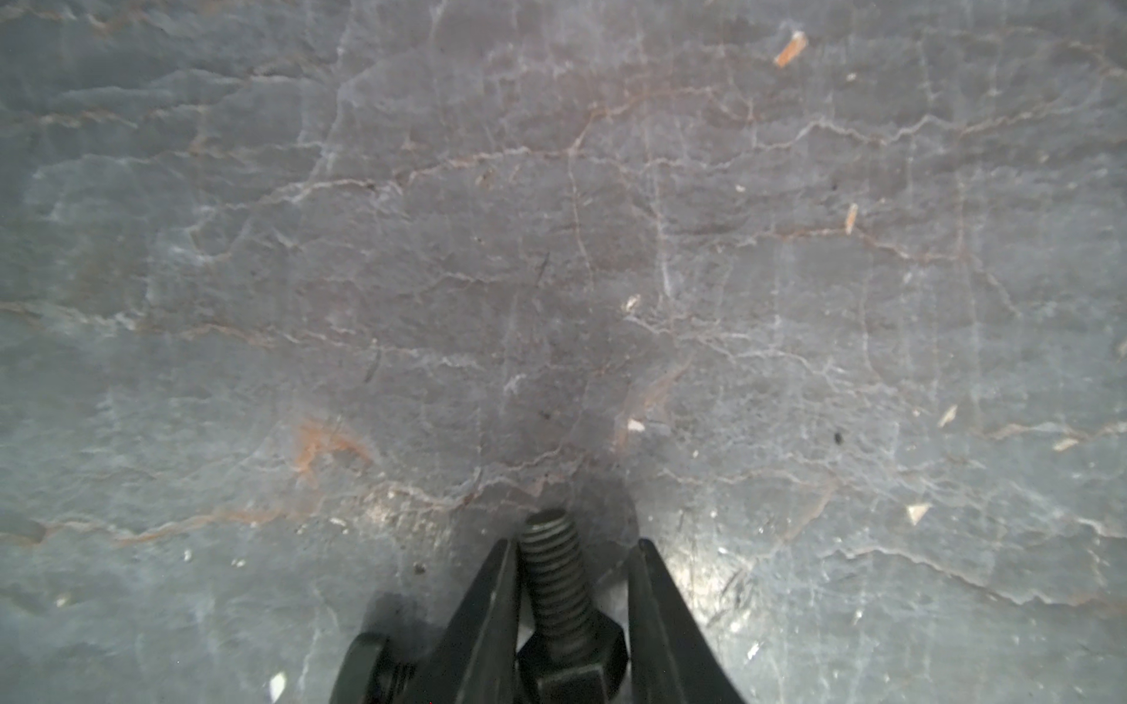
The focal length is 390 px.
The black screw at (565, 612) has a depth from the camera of 8 cm.
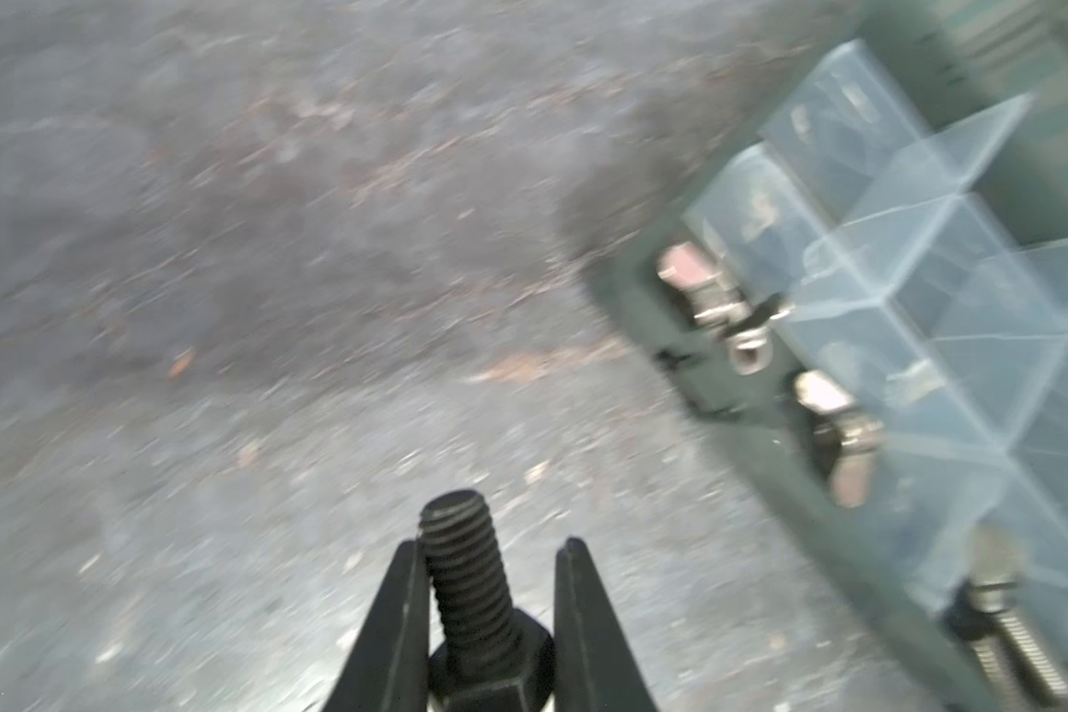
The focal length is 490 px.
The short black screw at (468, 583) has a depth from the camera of 8 cm.
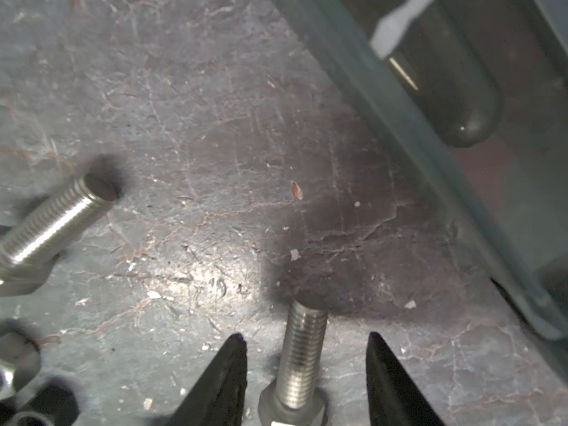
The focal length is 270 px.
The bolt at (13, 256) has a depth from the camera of 10 cm.
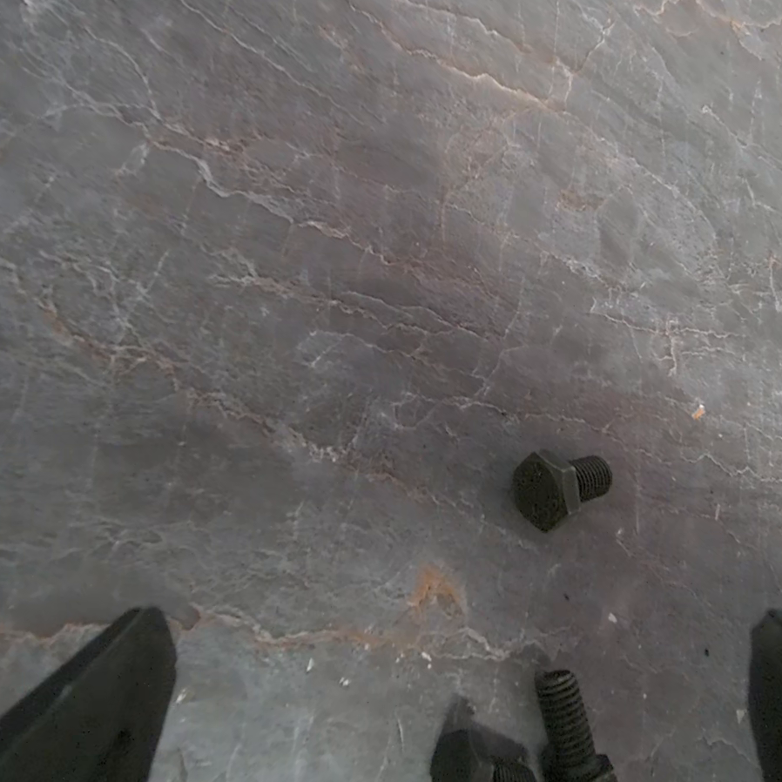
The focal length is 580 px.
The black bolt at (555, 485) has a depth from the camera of 19 cm.
